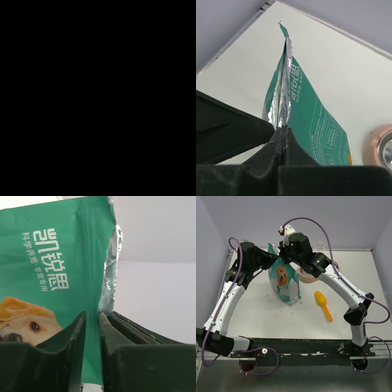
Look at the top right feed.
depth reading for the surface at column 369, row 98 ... 52cm.
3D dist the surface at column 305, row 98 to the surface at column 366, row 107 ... 36cm.
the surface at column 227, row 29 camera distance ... 67cm.
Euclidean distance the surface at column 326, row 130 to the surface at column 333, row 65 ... 37cm.
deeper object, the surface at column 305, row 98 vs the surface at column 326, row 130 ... The surface at column 326, row 130.
